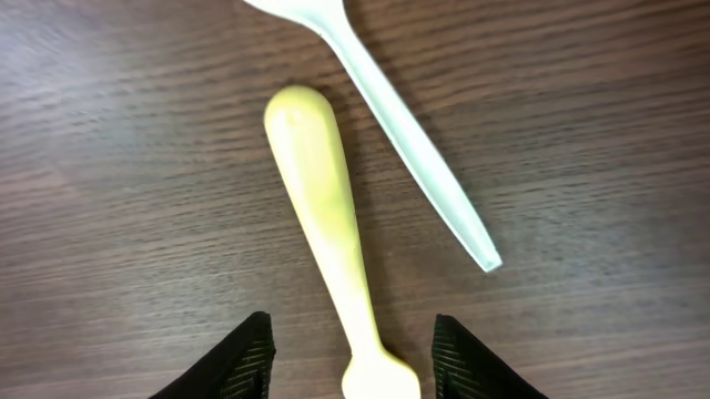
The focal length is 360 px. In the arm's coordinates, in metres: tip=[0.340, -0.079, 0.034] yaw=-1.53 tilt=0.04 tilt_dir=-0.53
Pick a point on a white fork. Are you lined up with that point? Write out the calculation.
White fork: at (388, 111)
Where the gripper would land: (349, 258)
Gap right in the picture: about 0.013 m
Gap up in the picture: about 0.050 m
Picture right, in the arm's axes = (cos(yaw), sin(yaw)) = (cos(-1.53), sin(-1.53)) = (0.041, -0.999)
Picture up, in the arm's axes = (-sin(yaw), cos(yaw)) = (0.999, 0.041)
Move = gap right * picture right + gap up * picture up = 0.013 * (0.041, -0.999) + 0.050 * (0.999, 0.041) = (0.050, -0.011) m
Goal = tip + move = (0.340, -0.079) + (0.050, -0.011) = (0.390, -0.090) m
Distance to move = sqrt(0.050^2 + (-0.011)^2) = 0.051 m
Lined up (within 0.02 m)? 0.051 >= 0.02, so no
